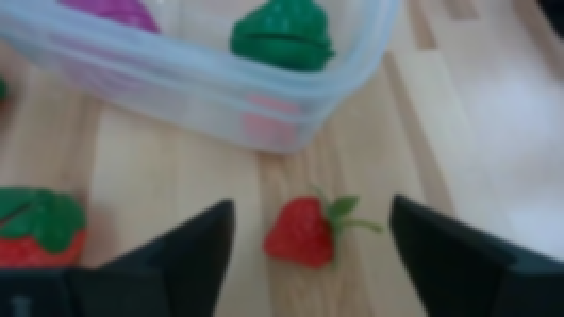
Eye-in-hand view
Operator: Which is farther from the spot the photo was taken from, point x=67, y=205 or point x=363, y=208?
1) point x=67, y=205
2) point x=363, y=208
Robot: 2)
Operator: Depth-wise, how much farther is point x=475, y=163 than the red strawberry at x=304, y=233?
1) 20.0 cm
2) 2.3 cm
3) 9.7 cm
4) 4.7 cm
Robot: 4)
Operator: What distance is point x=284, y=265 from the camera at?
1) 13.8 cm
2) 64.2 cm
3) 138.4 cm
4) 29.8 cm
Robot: 1)
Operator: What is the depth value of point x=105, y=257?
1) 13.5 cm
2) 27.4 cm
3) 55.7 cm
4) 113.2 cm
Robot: 1)
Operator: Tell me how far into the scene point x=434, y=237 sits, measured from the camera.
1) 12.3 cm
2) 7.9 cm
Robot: 2)
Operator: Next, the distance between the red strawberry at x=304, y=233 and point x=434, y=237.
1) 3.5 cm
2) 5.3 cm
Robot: 2)
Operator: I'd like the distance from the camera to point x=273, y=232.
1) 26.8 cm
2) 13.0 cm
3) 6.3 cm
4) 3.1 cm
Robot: 2)
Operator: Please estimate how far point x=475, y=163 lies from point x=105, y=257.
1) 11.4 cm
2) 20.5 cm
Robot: 2)
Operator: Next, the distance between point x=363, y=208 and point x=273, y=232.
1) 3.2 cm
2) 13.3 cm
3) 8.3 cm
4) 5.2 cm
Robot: 4)
